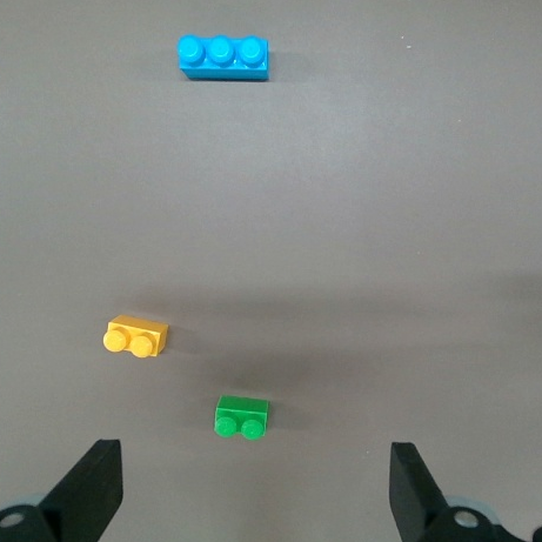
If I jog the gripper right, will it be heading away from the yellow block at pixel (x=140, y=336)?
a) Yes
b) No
a)
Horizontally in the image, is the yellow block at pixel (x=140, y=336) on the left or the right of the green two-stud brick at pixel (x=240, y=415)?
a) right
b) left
b)
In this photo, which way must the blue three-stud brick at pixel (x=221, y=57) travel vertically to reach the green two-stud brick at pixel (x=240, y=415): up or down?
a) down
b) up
a)
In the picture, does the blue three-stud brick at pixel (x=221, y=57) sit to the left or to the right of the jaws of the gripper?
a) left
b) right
a)
